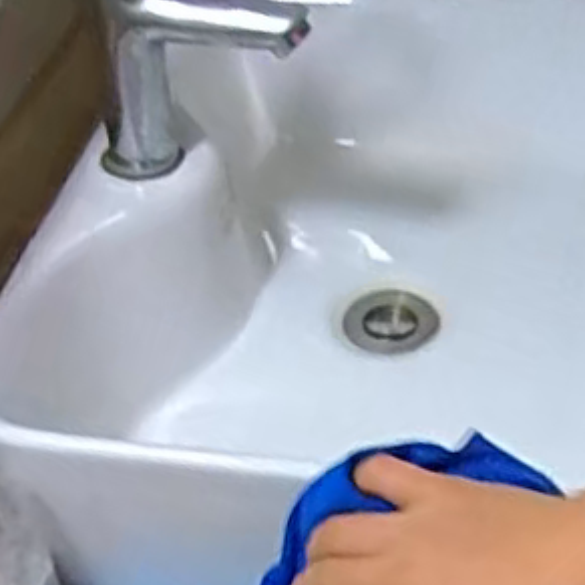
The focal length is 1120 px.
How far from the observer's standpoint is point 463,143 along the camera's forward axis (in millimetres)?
854

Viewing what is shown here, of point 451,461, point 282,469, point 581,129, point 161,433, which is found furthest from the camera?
point 581,129

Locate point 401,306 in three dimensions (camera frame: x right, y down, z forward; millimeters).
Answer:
(72, 10, 745)

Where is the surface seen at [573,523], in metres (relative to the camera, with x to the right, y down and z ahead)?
(0.097, 0.080, 0.381)

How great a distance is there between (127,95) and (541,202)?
30.7cm

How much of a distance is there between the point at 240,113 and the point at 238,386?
26.7 cm

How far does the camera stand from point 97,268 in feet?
2.146

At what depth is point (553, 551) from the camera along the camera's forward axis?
375 mm

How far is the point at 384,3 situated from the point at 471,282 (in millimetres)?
251

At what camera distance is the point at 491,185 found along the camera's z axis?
82.4 cm

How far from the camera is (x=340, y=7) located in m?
0.864

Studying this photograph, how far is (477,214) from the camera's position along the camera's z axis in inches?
30.83

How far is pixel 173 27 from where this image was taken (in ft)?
2.014

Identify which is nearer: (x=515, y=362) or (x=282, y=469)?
(x=282, y=469)

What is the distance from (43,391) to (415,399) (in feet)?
0.766

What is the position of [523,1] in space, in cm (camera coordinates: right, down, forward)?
(17.1, -21.5, 84.1)

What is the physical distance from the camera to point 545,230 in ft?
2.465

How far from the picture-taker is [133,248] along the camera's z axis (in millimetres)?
671

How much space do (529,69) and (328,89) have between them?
15.1 centimetres

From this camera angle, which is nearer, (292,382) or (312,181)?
(292,382)

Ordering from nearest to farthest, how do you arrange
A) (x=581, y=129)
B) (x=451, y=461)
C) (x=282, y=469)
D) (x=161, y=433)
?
1. (x=451, y=461)
2. (x=282, y=469)
3. (x=161, y=433)
4. (x=581, y=129)

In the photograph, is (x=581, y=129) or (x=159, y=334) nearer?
(x=159, y=334)

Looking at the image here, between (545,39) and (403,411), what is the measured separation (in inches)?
12.52
